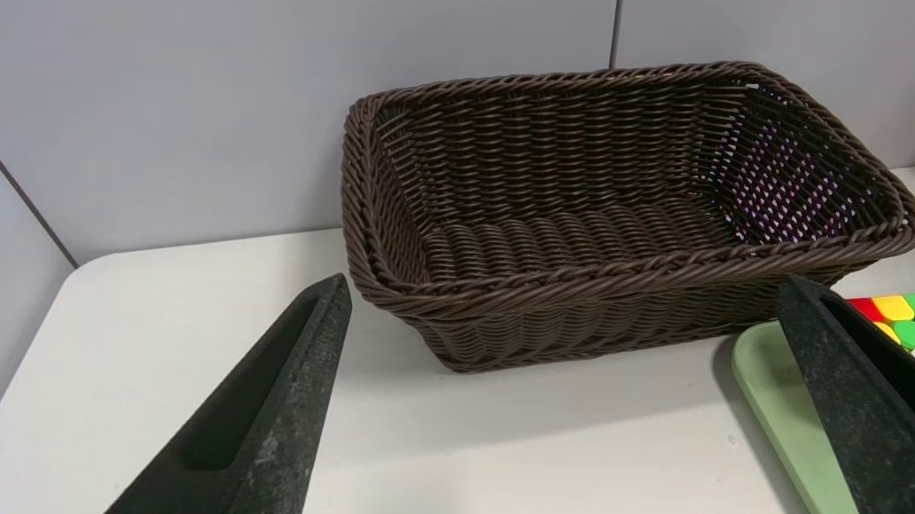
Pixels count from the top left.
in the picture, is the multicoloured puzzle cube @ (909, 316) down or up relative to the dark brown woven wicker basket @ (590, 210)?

down

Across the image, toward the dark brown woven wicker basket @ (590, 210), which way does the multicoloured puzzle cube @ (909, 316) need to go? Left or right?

left

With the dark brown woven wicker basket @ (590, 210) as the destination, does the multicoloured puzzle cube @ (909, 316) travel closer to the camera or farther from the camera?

farther

